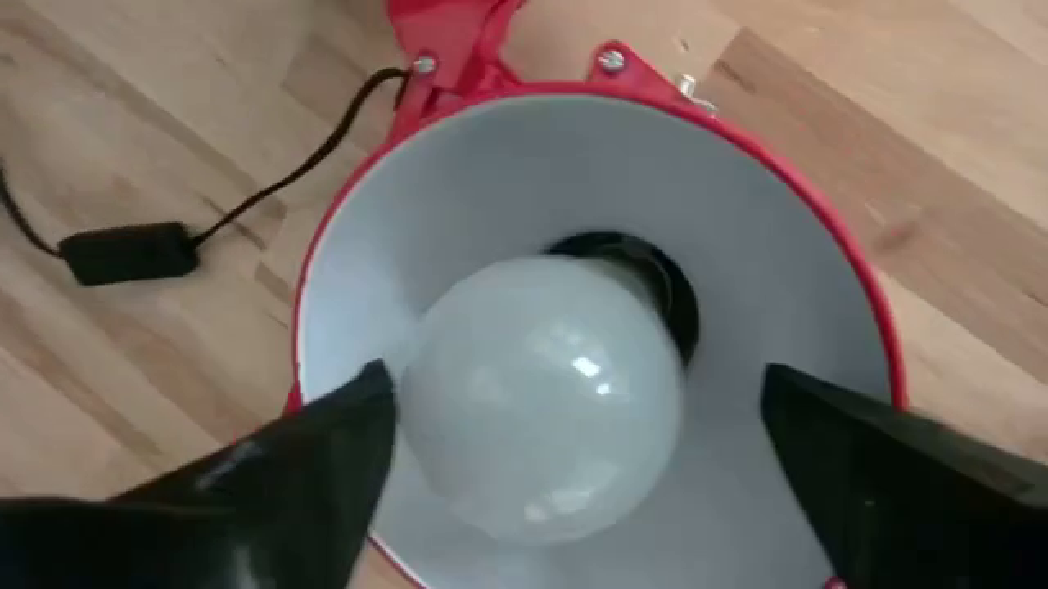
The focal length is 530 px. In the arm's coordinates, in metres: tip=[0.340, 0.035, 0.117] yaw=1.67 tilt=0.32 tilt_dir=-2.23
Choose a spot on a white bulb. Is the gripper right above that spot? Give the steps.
White bulb: at (544, 382)
Going straight down, the gripper lands at: (582, 387)
Error right in the picture ≈ -0.006 m
Error up in the picture ≈ 0.003 m
Picture right, in the arm's axes = (cos(yaw), sin(yaw)) = (cos(1.67), sin(1.67)) = (-0.099, 0.995)
Picture up, in the arm's axes = (-sin(yaw), cos(yaw)) = (-0.995, -0.099)
Move = error right * picture right + error up * picture up = -0.006 * (-0.099, 0.995) + 0.003 * (-0.995, -0.099) = (-0.002, -0.006) m
Target = tip + move = (0.340, 0.035) + (-0.002, -0.006) = (0.338, 0.029) m
Distance to move = sqrt((-0.002)^2 + (-0.006)^2) = 0.006 m
Lined up (within 0.02 m)? 0.006 < 0.02, so yes
